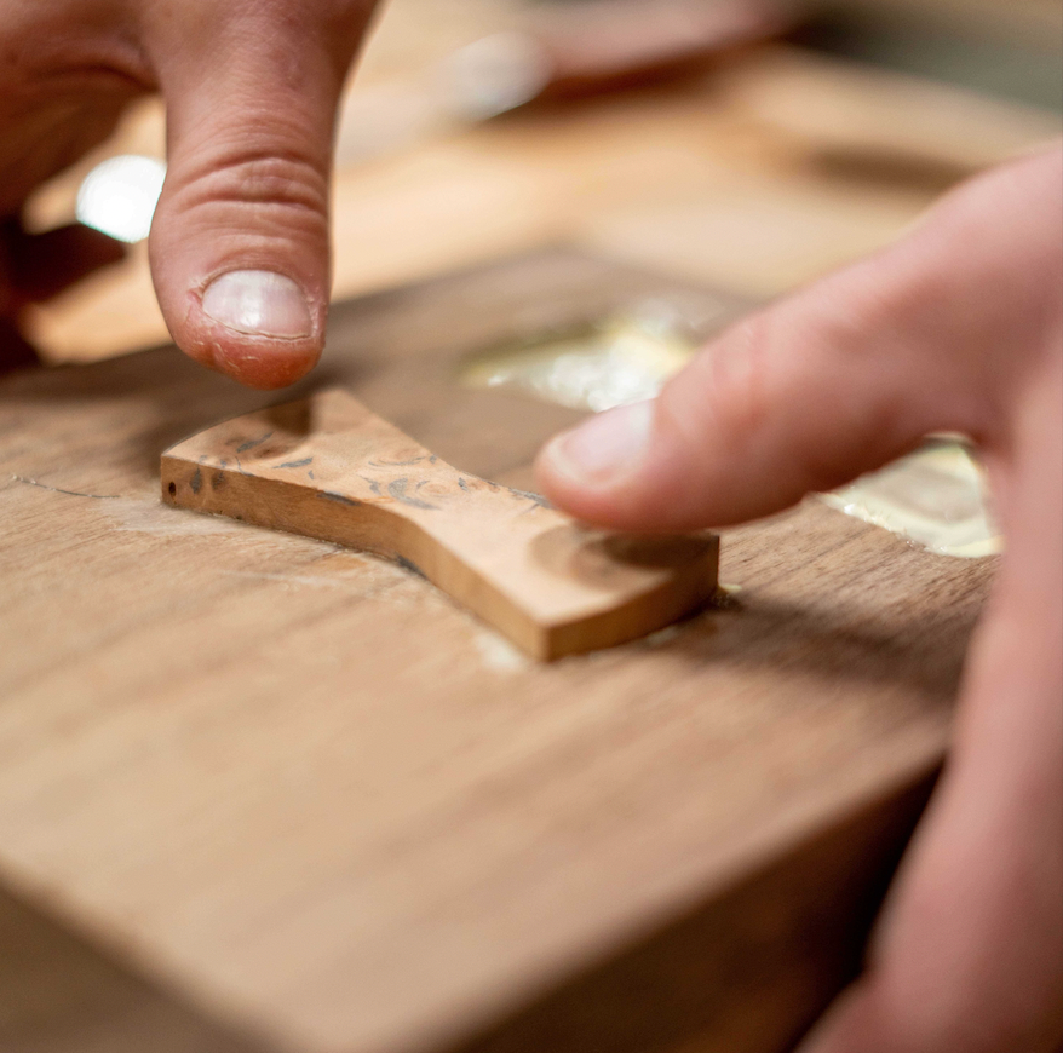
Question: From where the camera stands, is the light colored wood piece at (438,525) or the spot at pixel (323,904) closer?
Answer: Checking the light colored wood piece at (438,525) against the spot at pixel (323,904), the one with less depth is the spot at pixel (323,904).

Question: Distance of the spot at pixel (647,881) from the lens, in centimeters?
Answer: Seen from the camera, the spot at pixel (647,881) lies at a depth of 17.1 centimeters.

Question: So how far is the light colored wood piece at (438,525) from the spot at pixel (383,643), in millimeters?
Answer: The light colored wood piece at (438,525) and the spot at pixel (383,643) are 17 millimeters apart.

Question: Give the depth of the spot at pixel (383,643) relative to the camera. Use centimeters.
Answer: Along the camera's viewing axis, the spot at pixel (383,643) is 20.2 centimeters out.

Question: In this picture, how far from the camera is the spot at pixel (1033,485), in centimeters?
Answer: Looking through the camera, the spot at pixel (1033,485) is about 18.6 centimeters away.

